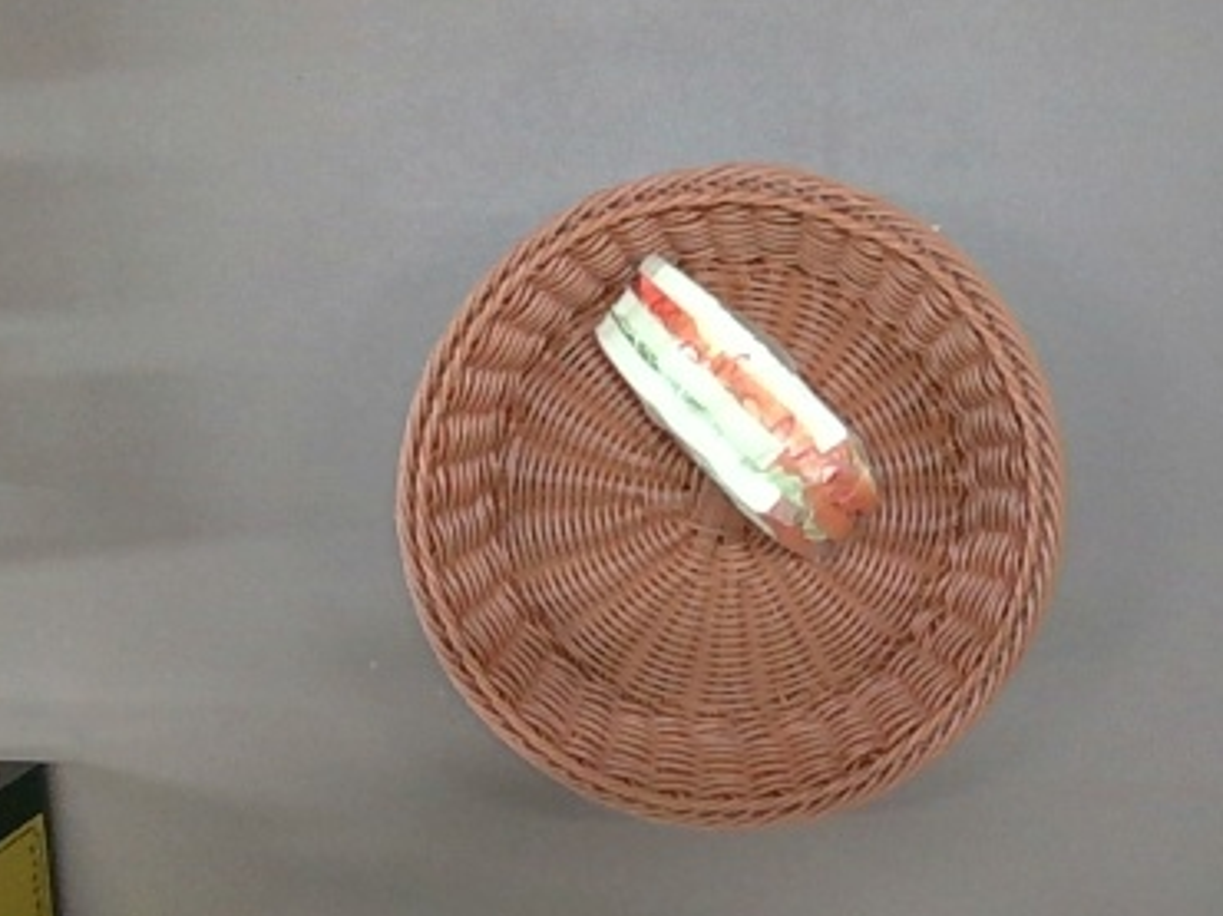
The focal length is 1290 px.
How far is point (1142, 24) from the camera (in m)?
0.58
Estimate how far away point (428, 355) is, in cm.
61.3
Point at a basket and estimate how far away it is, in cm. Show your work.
Position in the image: (593, 646)
Opposite edges: (398, 496), (1062, 496)
Size in the image = 1062 - 398 = 664 px
Physical size ≈ 29.2 cm
Distance = focal length * physical size / size in the image = 1290 * 29.2 / 664 = 56.7 cm
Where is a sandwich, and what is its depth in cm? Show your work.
Position in the image: (735, 401)
Opposite edges: (691, 450), (780, 361)
Size in the image = sqrt((780 - 691)^2 + (450 - 361)^2) = 126 px
Physical size ≈ 5.0 cm
Distance = focal length * physical size / size in the image = 1290 * 5.0 / 126 = 51.2 cm
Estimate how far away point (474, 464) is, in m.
0.59
